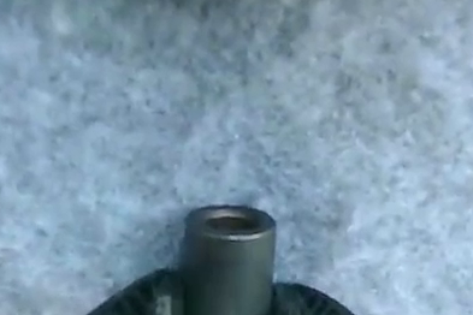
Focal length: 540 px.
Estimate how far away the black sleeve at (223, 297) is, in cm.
10.9
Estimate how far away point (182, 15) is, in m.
0.10
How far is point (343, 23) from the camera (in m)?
0.10
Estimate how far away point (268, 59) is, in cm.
10.3
